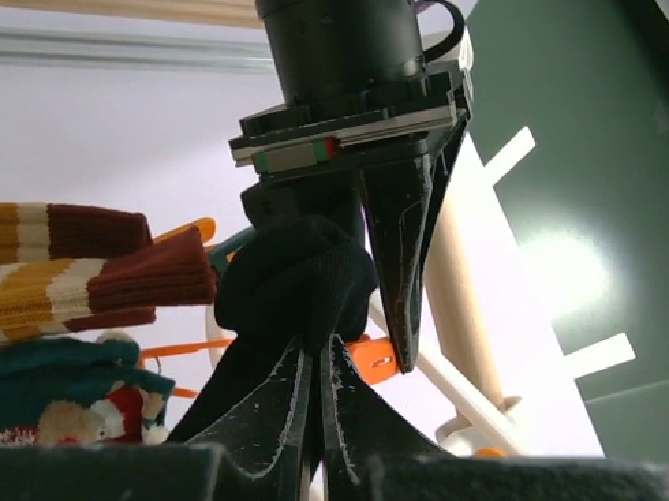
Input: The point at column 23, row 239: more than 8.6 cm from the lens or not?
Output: Yes.
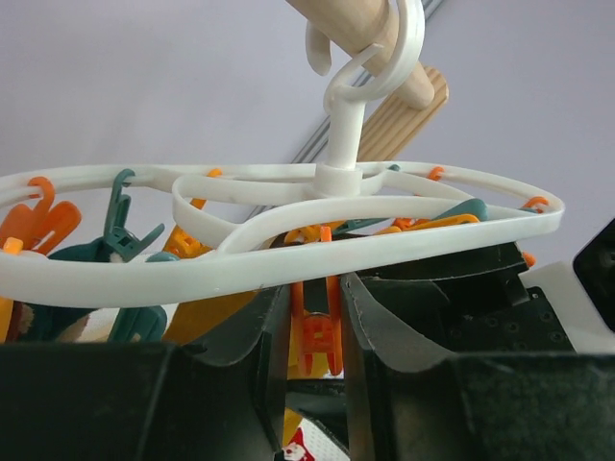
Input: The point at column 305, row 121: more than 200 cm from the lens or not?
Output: No.
